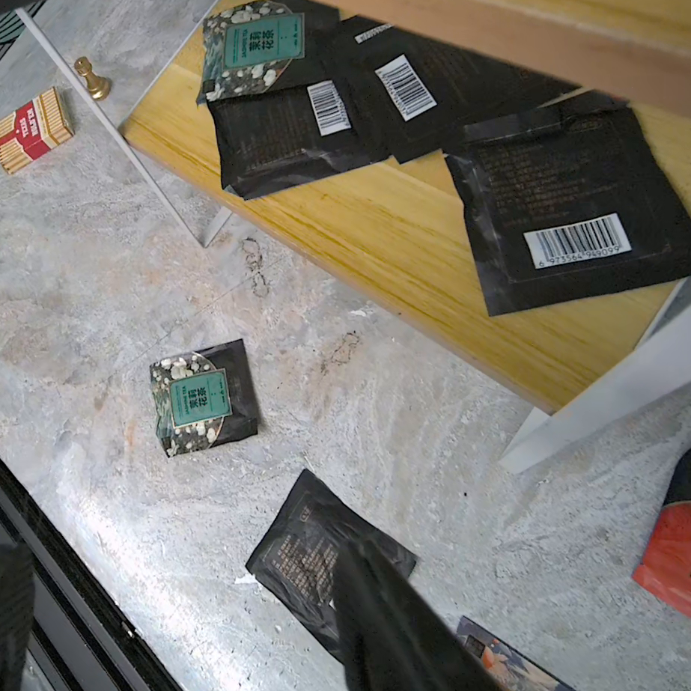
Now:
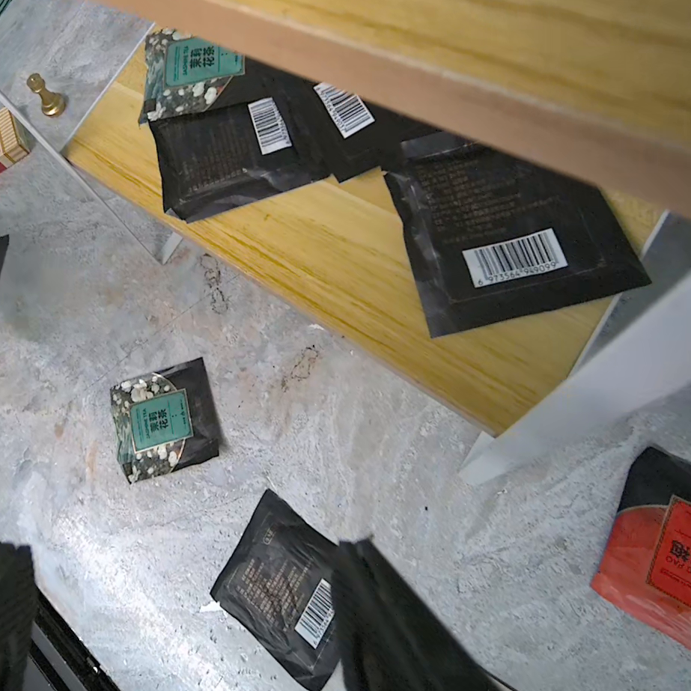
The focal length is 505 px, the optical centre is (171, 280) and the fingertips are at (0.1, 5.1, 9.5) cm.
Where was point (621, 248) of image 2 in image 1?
[687, 234]
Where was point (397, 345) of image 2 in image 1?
[454, 323]
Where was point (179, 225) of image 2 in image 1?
[236, 202]
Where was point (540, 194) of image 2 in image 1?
[606, 179]
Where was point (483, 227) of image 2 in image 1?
[546, 210]
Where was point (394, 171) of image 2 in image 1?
[456, 154]
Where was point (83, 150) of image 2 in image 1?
[140, 129]
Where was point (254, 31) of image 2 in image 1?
out of view
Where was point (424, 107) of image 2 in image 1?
[552, 58]
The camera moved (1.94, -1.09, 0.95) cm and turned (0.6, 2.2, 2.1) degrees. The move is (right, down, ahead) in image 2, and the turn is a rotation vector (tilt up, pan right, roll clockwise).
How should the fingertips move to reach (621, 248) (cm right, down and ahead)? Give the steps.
In image 1: (687, 234)
Lens distortion: small
Corrected for the turn = (687, 234) rotated by (-0.6, -2.2, -2.1) degrees = (647, 223)
Disparity in x = 647 - 621 = 26 px
Pixels from centre = 647 - 171 = 476 px
Depth = (focal length × move right - pixels from centre × move ahead) / disparity = (505 × 1.94 - 476 × 0.95) / 26 = (979.7 - 452.2) / 26 = 527.5 / 26 = 20.3 cm
Right of the camera = (x - centre x) × depth / focal length = (621 - 171) × 20.3 / 505 = 18.1 cm
Down from the camera = (y - centre y) × depth / focal length = (248 - 280) × 20.3 / 505 = -1.3 cm
Offset = (right, down, depth) - fingertips = (18.1, -1.3, 20.3) - (0.1, 5.1, 9.5) = (18.0, -6.4, 10.8) cm
Would the fingertips close on that exact spot? no
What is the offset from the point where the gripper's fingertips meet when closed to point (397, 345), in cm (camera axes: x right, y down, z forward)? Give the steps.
In image 1: (454, 323)
Lens distortion: small
Corrected for the turn = (454, 323) rotated by (-0.6, -2.2, -2.1) degrees = (431, 318)
Disparity in x = 431 - 397 = 34 px
Pixels from centre = 431 - 171 = 260 px
Depth = (focal length × move right - pixels from centre × move ahead) / disparity = (505 × 1.94 - 260 × 0.95) / 34 = (979.7 - 247) / 34 = 732.7 / 34 = 21.6 cm
Right of the camera ≈ 9.6 cm
Down from the camera ≈ 2.6 cm
Offset = (right, down, depth) - fingertips = (9.6, 2.6, 21.6) - (0.1, 5.1, 9.5) = (9.5, -2.5, 12.1) cm
Would the fingertips close on that exact spot? no
